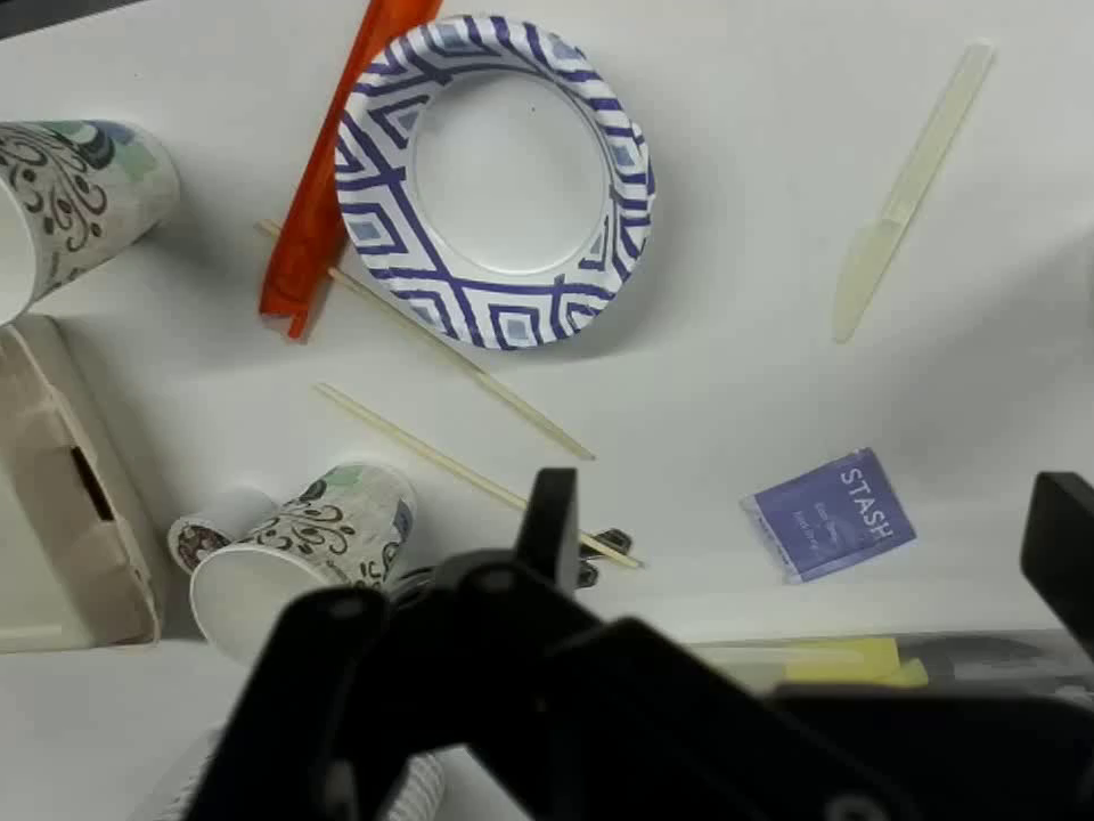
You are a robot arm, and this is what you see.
**If this shot were printed on clear film and looked at from the front, would the purple tea packet at (831, 520) appear on the left or right of the cup?**
right

**Is a left pan the correct fix for the purple tea packet at (831, 520) being off-centre?**
no

**To drop the cup out of the shot soonest, which way should the camera pan, left or right?**
right

**With image rows numbered from the top starting at zero, is the row number of the purple tea packet at (831, 520) larger than that of the cup?**
yes

